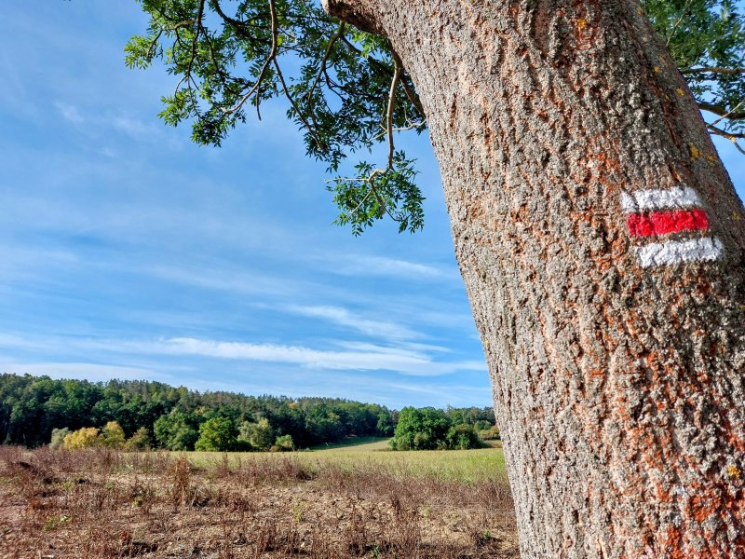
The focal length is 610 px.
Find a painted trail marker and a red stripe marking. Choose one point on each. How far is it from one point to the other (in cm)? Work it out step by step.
Painted trail marker: pixel (670, 226), depth: about 69.0 cm
Red stripe marking: pixel (667, 222), depth: about 69.0 cm
Difference in the image plane: about 0.6 cm
Depth difference = 69.0 - 69.0 = 0.0 cm
Total distance = sqrt(difference in the image plane^2 + depth difference^2) = sqrt(0.6^2 + 0.0^2) = 0.6 cm
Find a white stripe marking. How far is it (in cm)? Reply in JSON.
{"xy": [679, 252], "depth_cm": 68.3}
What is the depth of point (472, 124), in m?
0.771
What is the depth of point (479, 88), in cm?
77.2
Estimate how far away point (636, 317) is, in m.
0.664
